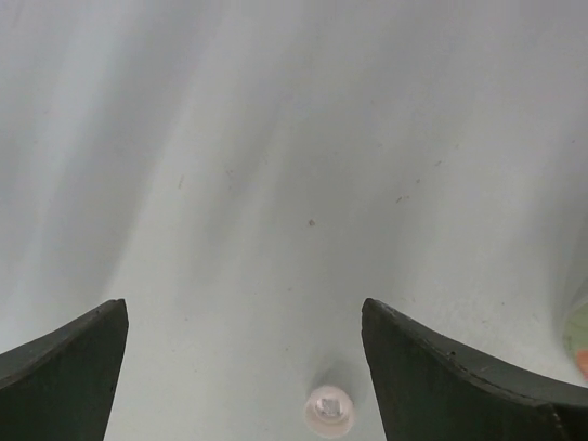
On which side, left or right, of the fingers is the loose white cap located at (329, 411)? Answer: Right.
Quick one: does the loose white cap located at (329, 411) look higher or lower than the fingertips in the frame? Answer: Lower.
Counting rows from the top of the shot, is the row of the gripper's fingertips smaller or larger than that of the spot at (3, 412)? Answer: Smaller.
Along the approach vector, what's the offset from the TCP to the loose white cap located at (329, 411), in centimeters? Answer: 1.8 cm.
